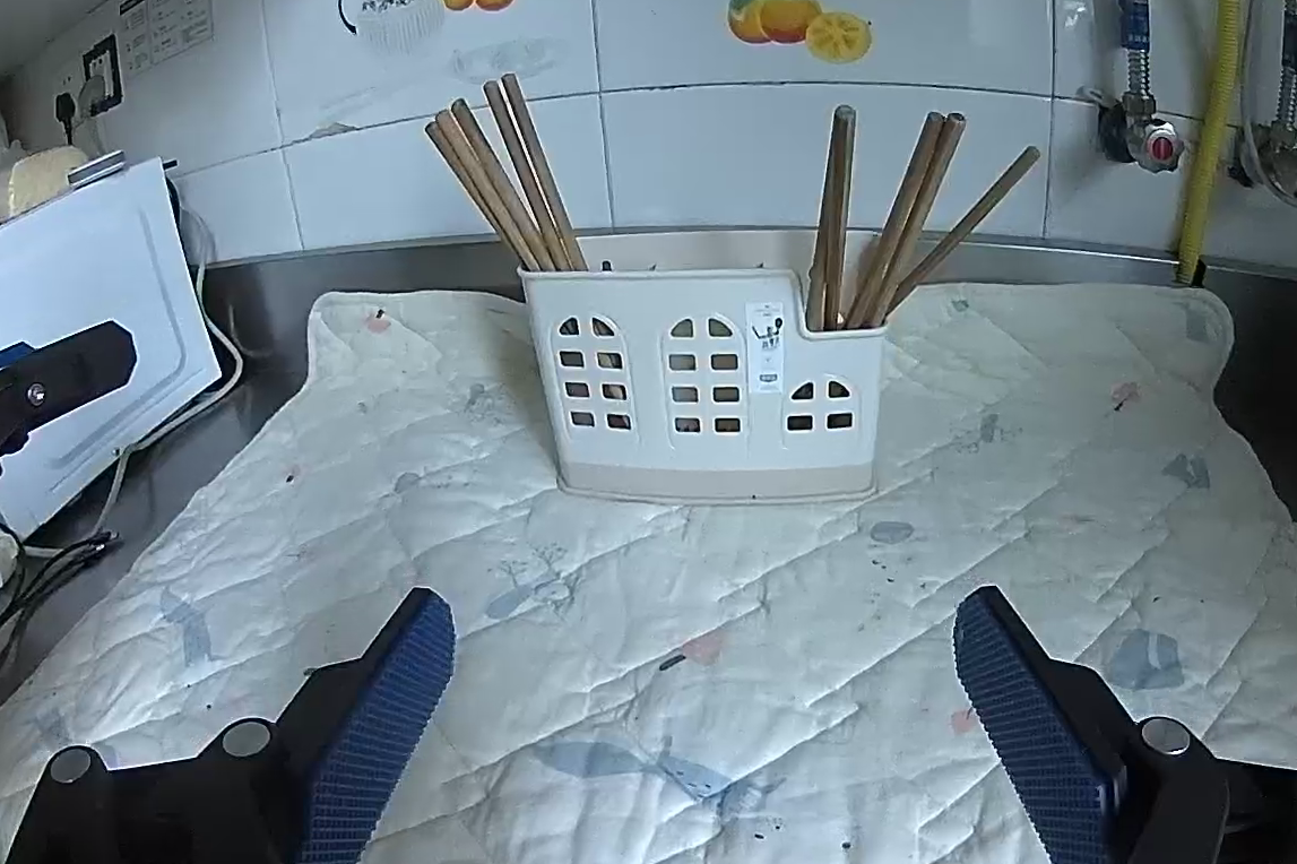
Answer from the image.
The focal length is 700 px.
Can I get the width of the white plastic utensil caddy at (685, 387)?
Roughly 7.3in
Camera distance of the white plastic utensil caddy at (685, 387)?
Roughly 14.6in
